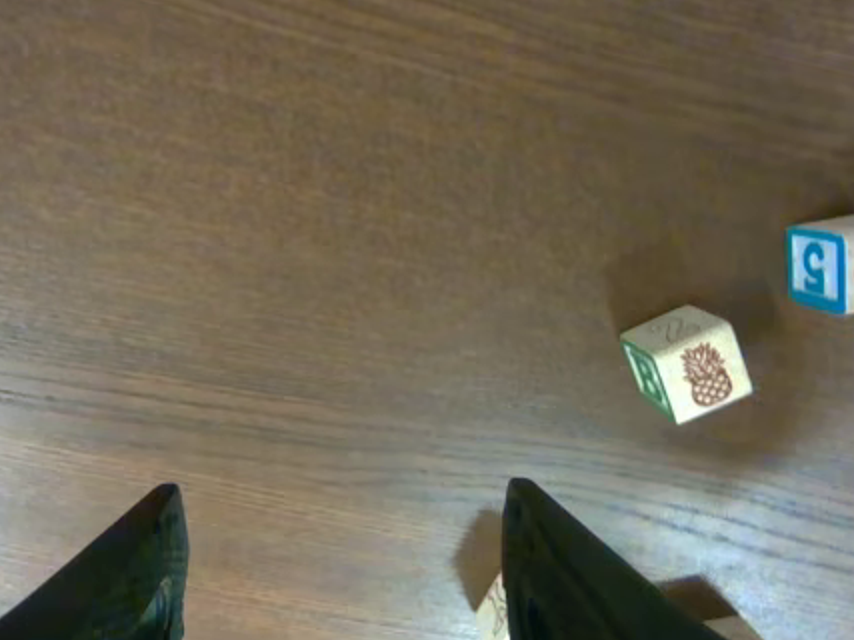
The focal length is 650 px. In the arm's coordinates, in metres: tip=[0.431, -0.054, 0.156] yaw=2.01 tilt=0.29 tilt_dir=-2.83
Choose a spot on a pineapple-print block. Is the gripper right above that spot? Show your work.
Pineapple-print block: at (683, 353)
Spot straight below the gripper: (331, 303)
Offset right in the image ~ 0.128 m
Offset up in the image ~ -0.012 m
Image right, in the arm's axes = (cos(yaw), sin(yaw)) = (cos(2.01), sin(2.01)) = (-0.425, 0.905)
Image up, in the arm's axes = (-sin(yaw), cos(yaw)) = (-0.905, -0.425)
Move = offset right * image right + offset up * image up = 0.128 * (-0.425, 0.905) + (-0.012) * (-0.905, -0.425) = (-0.044, 0.121) m
Goal = tip + move = (0.431, -0.054) + (-0.044, 0.121) = (0.387, 0.067) m
Length of the move = sqrt((-0.044)**2 + 0.121**2) = 0.129 m
Lined up (within 0.02 m)? 0.129 >= 0.02, so no
